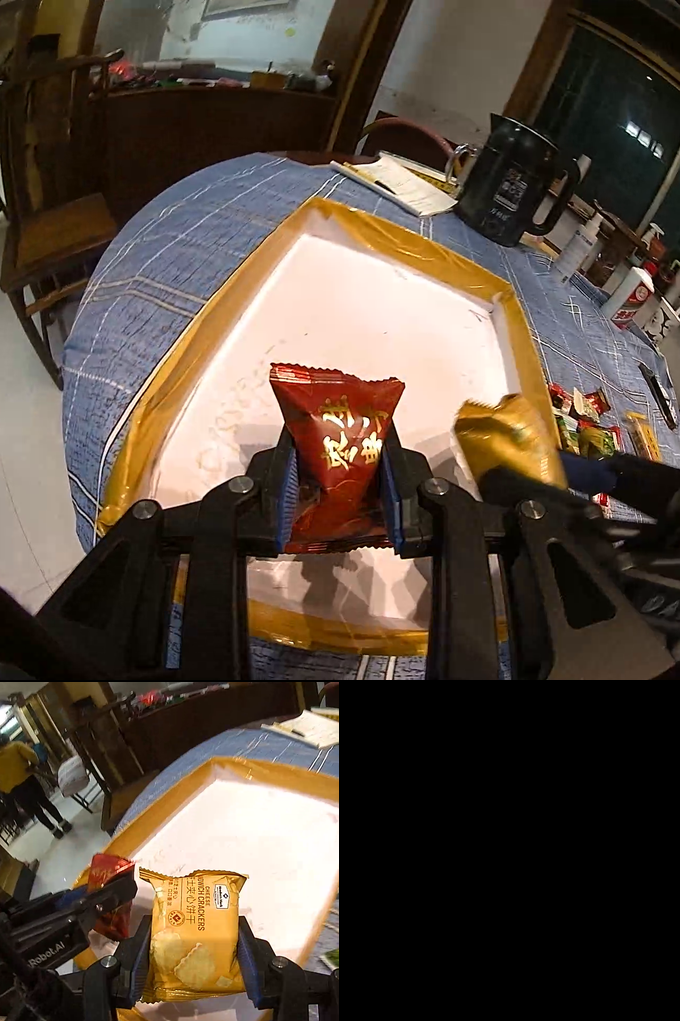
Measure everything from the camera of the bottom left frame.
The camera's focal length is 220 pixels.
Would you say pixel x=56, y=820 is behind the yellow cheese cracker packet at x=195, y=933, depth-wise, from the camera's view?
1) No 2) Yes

2

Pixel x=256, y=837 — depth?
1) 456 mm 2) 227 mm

2

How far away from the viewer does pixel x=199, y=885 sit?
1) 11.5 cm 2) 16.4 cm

1

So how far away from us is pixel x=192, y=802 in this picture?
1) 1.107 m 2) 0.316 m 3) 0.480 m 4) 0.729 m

2

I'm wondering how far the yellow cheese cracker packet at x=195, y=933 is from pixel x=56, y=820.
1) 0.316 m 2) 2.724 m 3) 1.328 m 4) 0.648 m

2

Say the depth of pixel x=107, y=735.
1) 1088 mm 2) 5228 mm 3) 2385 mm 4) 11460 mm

1

